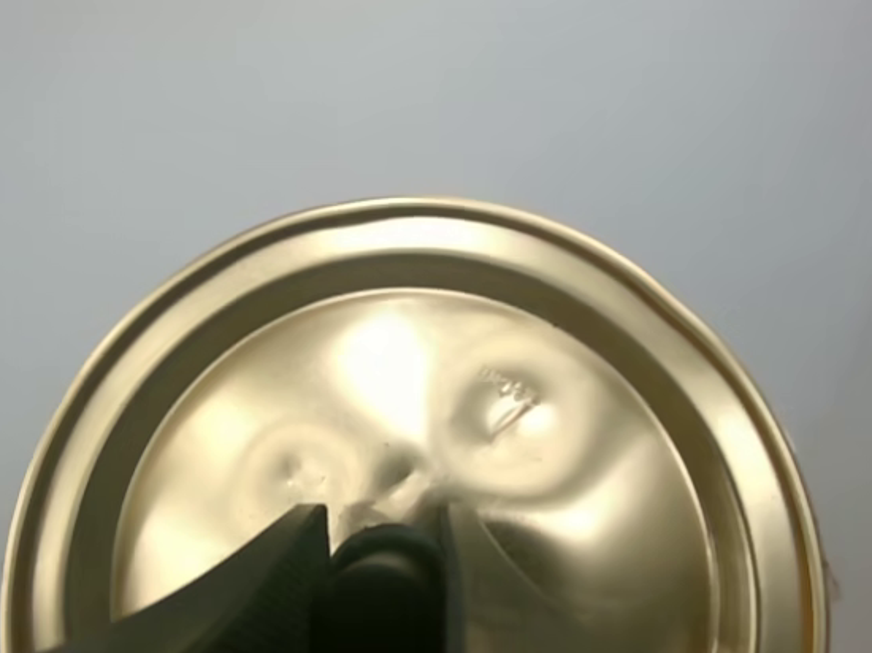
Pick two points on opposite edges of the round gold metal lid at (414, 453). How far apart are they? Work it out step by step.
Physical span ≈ 15.8 cm
Opposite edges: (62, 406), (807, 506)
Span in pixels = √((807 − 62)² + (506 − 406)²) = 752 px
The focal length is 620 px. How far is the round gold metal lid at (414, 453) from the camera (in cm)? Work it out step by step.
Distance = focal length × physical span ÷ span in pixels = 620 × 15.8 ÷ 752 = 13.0 cm
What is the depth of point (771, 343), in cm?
40.9
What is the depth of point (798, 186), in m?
0.386
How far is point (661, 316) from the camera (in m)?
0.129
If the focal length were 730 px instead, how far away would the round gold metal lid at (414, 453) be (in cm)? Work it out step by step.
Distance = focal length × physical span ÷ span in pixels = 730 × 15.8 ÷ 752 = 15.3 cm
